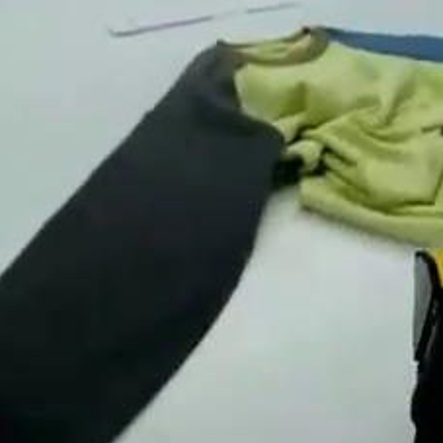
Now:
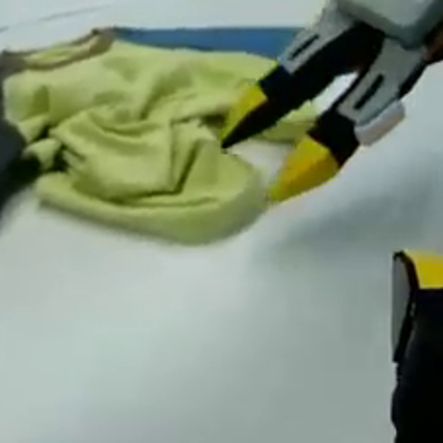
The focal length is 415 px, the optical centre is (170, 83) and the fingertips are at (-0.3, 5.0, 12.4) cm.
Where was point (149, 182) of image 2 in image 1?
[414, 191]
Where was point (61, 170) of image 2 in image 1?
[320, 174]
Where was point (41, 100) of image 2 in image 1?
[298, 99]
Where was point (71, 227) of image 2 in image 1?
[332, 231]
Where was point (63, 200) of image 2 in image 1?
[326, 204]
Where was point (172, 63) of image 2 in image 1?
[401, 69]
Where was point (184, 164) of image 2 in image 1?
[439, 175]
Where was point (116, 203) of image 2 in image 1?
[380, 211]
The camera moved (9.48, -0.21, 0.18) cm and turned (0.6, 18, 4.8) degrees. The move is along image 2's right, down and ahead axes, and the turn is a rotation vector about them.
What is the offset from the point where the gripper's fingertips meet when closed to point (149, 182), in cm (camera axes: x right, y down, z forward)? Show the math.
Same point in image 1: (414, 191)
Lens distortion: too large to triangulate
Estimated depth ≈ 25.6 cm
Right of the camera = (x - centre x) × depth / focal length = (149 - 170) × 25.6 / 415 = -1.3 cm
Down from the camera = (y - centre y) × depth / focal length = (182 - 83) × 25.6 / 415 = 6.1 cm
From the fingertips = (right, down, depth) - fingertips = (-1.3, 6.1, 25.6) - (-0.3, 5.0, 12.4) = (-1.0, 1.1, 13.2) cm
Between the fingers? no
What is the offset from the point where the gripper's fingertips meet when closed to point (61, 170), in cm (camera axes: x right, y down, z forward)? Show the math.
Same point in image 1: (320, 174)
Lens distortion: too large to triangulate
Estimated depth ≈ 27.6 cm
Right of the camera ≈ -7.5 cm
Down from the camera ≈ 6.1 cm
From the fingertips = (right, down, depth) - fingertips = (-7.5, 6.1, 27.6) - (-0.3, 5.0, 12.4) = (-7.2, 1.1, 15.2) cm
Between the fingers? no
